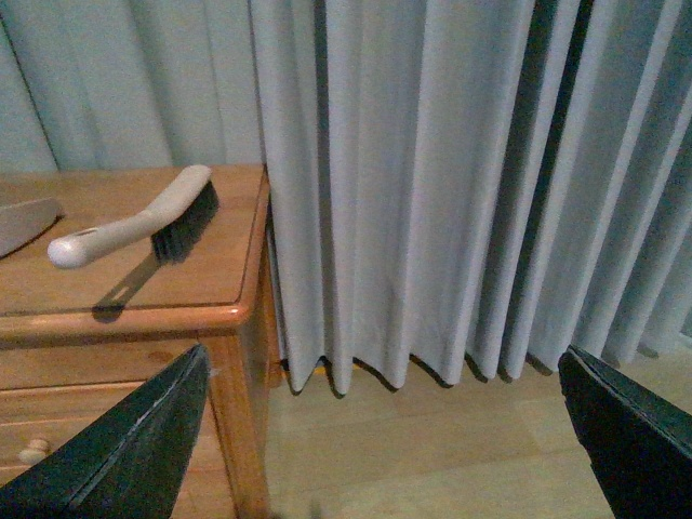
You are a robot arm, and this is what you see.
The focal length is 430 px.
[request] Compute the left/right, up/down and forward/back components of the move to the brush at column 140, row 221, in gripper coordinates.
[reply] Move 19.4 centimetres to the left, 8.9 centimetres down and 27.6 centimetres forward.
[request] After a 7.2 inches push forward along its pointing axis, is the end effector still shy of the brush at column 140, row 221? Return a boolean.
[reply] true
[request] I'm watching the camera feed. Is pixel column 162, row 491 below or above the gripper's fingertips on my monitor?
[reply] Pixel column 162, row 491 appears below the gripper's fingertips in the picture.
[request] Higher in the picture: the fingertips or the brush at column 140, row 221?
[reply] The brush at column 140, row 221 is higher in the picture.
